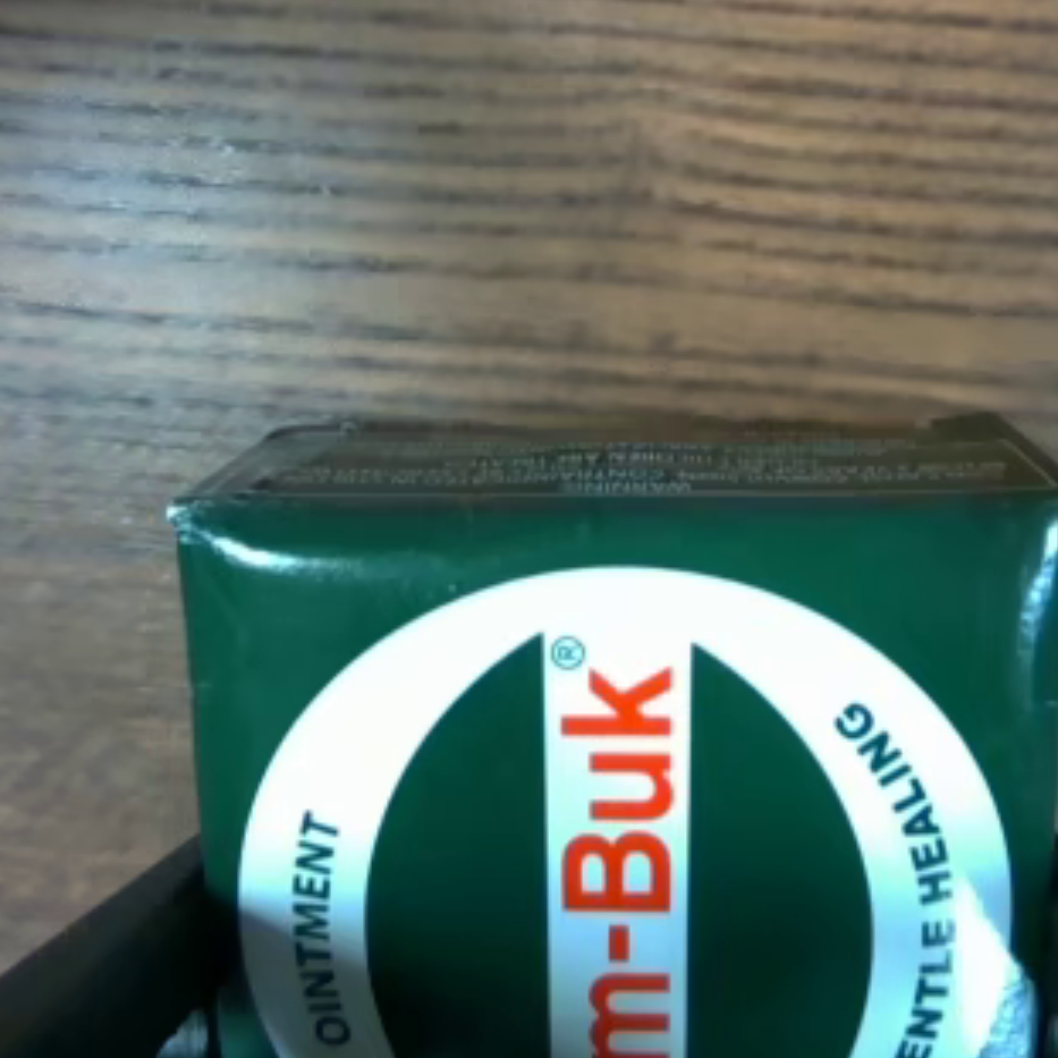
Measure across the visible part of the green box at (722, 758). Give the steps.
Real size: about 6.1 cm
Edge pixels: (199, 767), (1056, 753)
Apparent size = sqrt((1056 - 199)^2 + (767 - 753)^2) = 857 px
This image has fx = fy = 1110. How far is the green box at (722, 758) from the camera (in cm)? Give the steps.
Depth = focal length * real size / apparent size = 1110 * 6.1 / 857 = 7.9 cm
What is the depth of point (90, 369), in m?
0.105
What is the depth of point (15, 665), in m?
0.111
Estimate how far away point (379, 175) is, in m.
0.101
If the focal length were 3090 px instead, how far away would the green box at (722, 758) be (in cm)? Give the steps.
Depth = focal length * real size / apparent size = 3090 * 6.1 / 857 = 22.0 cm
